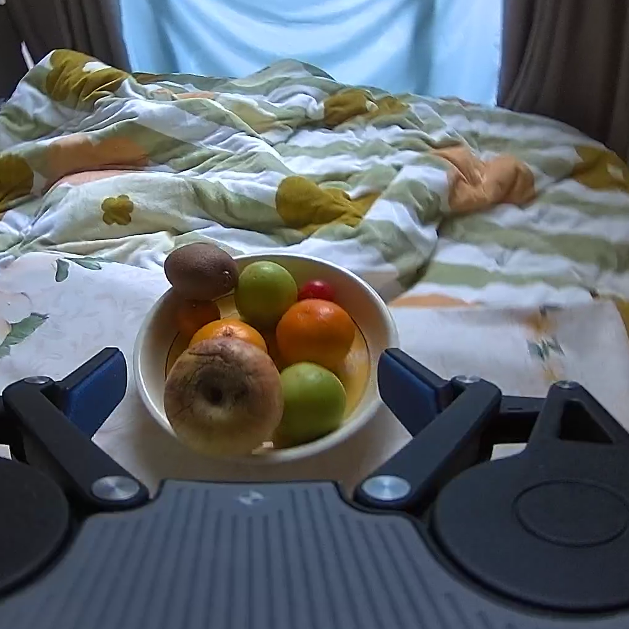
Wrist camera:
Query: Viewing this image upside down (turned, not mirrored), which side of the brown kiwi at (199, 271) is the green apple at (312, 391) on, right or left?
Result: Left
Query: For someone behind the camera facing the same way, is the brown kiwi on their left-hand side?
Result: Yes
